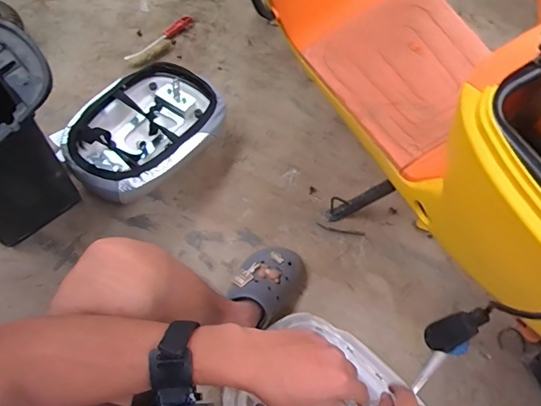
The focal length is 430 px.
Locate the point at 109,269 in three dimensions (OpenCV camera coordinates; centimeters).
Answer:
(-15.9, 6.5, 40.6)

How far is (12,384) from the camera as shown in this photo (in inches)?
12.93

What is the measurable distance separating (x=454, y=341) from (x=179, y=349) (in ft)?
0.92

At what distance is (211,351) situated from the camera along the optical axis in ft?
1.20

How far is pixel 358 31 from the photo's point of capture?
836 mm

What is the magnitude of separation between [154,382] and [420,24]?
0.76 meters

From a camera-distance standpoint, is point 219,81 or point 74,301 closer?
point 74,301

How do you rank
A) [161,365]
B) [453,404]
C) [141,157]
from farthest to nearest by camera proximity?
[141,157] → [453,404] → [161,365]

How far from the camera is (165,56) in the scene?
1.08m

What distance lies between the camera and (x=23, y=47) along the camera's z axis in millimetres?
630

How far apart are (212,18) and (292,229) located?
2.152 ft

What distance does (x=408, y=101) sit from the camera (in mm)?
773

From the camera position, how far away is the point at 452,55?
78.6 cm

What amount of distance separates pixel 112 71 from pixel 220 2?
14.66 inches

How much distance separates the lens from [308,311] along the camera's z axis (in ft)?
2.74

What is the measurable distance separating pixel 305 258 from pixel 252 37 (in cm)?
63.4

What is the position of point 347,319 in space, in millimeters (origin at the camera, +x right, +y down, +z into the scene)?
(143, 220, 833)

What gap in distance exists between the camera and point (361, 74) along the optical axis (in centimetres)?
80.3

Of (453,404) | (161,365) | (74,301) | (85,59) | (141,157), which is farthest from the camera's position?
(85,59)

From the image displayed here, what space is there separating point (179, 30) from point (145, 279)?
88.5 cm

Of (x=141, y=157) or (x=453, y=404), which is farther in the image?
(x=141, y=157)

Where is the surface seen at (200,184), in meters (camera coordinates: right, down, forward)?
(-0.158, -0.041, 0.951)

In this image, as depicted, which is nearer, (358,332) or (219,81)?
(358,332)
